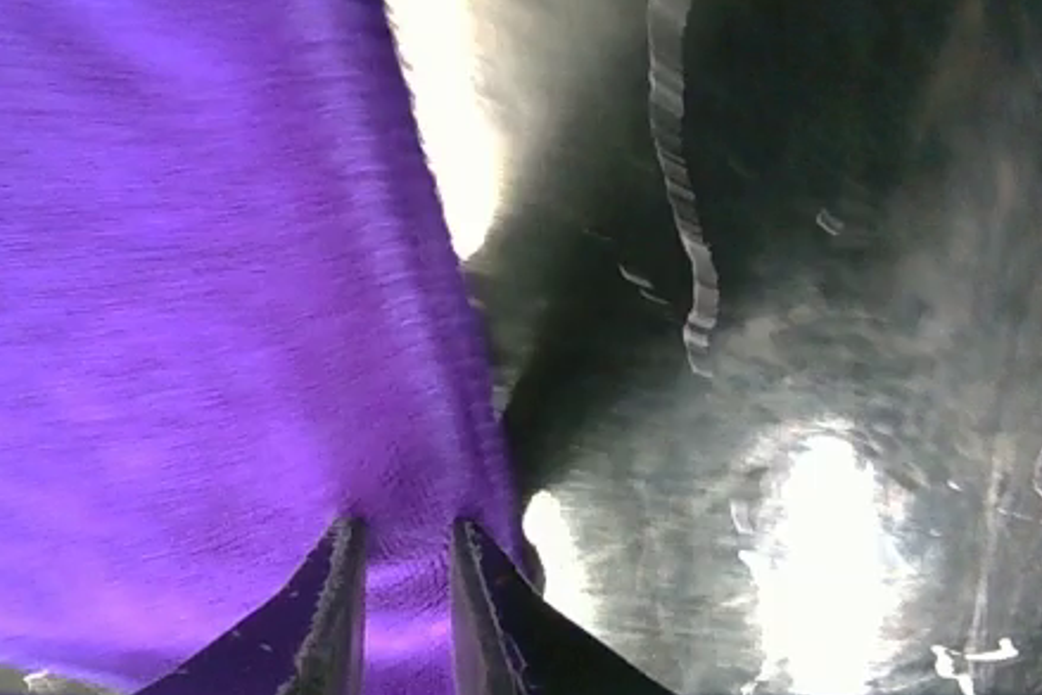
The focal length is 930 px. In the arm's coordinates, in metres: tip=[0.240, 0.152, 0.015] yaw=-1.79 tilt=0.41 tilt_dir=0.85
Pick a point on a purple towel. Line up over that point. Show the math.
Purple towel: at (58, 300)
Where the gripper would land: (412, 533)
Error right in the image ≈ -0.058 m
Error up in the image ≈ 0.033 m
Image right, in the arm's axes = (cos(yaw), sin(yaw)) = (cos(-1.79), sin(-1.79)) = (-0.217, -0.976)
Image up, in the arm's axes = (-sin(yaw), cos(yaw)) = (0.976, -0.217)
Move = error right · image right + error up · image up = -0.058 · (-0.217, -0.976) + 0.033 · (0.976, -0.217) = (0.045, 0.049) m
New position = tip + move = (0.240, 0.152) + (0.045, 0.049) = (0.285, 0.201) m
Length of the move = √(0.045² + 0.049²) = 0.067 m
Lined up before moving (within 0.02 m)? 0.067 ≥ 0.02, so no
